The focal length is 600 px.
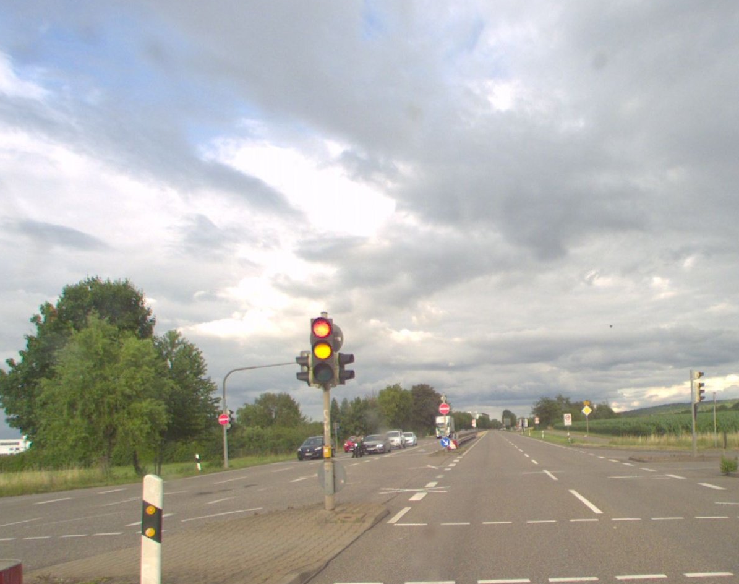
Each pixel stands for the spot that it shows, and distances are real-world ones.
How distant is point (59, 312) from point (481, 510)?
3527 cm

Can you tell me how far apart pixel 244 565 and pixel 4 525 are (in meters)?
9.85

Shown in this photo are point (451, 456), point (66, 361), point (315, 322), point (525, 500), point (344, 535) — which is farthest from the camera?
point (66, 361)

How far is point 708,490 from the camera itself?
12.0 metres

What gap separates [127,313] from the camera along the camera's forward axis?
4062 centimetres

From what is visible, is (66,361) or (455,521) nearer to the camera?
(455,521)

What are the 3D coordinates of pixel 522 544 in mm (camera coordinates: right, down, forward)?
(1949, 3146, 7086)

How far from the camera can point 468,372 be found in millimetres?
34486

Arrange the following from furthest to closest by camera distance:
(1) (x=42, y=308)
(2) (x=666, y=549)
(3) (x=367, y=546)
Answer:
(1) (x=42, y=308) → (3) (x=367, y=546) → (2) (x=666, y=549)

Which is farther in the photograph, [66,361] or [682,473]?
[66,361]

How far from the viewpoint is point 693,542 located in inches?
256

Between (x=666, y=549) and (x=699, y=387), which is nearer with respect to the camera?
(x=666, y=549)

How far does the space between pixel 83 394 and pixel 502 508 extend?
28.0 m

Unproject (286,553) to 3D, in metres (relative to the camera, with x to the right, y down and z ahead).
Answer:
(-1.03, 3.15, 7.21)

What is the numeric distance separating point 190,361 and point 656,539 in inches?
1492

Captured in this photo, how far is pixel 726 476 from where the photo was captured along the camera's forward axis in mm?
15262

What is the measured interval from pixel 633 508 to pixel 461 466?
47.4 feet

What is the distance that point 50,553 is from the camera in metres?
9.10

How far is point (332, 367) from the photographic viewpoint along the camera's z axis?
10635mm

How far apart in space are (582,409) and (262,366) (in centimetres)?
2300

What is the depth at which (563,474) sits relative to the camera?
18.2m

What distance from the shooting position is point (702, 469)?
1762cm

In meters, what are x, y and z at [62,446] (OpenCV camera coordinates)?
(-15.58, 8.07, 33.53)
